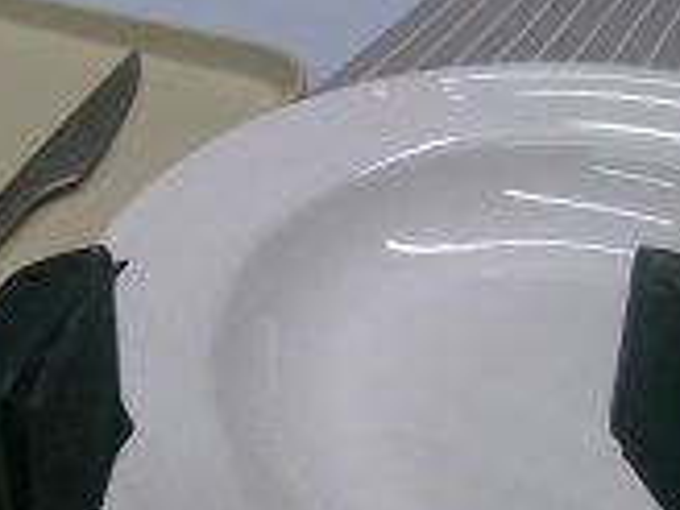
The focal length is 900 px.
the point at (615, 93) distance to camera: 0.249 metres
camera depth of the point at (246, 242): 0.211 metres
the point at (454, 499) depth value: 0.179 metres
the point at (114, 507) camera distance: 0.145 metres
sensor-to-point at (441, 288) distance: 0.228 metres
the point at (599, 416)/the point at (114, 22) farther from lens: the point at (114, 22)
